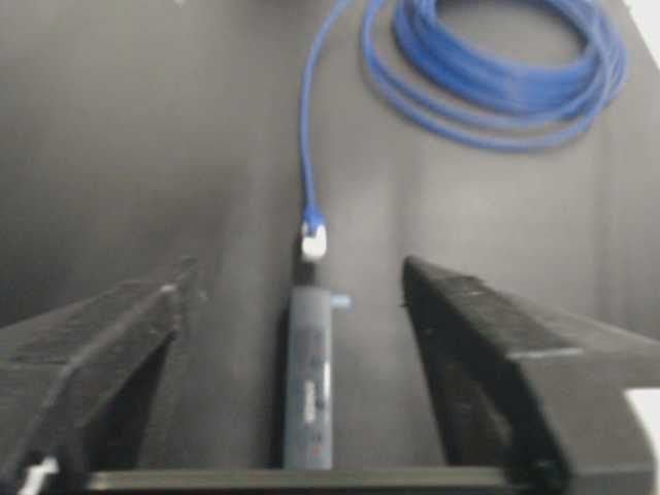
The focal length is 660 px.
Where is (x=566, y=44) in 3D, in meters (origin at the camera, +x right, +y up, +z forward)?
(0.202, 0.162, 0.532)

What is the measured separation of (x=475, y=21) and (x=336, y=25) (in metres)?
0.117

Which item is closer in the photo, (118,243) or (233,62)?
(118,243)

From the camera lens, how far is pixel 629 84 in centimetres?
52.9

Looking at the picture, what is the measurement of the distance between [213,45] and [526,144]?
239 mm

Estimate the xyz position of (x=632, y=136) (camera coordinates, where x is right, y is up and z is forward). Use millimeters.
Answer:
(233, 79, 484)

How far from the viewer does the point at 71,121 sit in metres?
0.420

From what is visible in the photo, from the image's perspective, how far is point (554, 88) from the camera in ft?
1.582

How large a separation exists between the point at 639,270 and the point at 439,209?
126mm

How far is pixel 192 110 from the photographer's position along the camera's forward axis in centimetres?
44.1

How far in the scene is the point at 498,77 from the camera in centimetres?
47.7

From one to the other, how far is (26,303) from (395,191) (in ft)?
0.738

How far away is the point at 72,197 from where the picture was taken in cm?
38.0

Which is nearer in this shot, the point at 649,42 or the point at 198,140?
the point at 198,140

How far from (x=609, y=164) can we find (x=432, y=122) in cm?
12.9

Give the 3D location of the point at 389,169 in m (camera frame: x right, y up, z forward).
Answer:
(0.047, 0.048, 0.431)

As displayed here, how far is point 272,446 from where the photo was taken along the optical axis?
11.76 inches

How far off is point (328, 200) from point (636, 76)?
1.011 feet

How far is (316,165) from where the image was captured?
0.424 m

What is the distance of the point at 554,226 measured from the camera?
415 mm
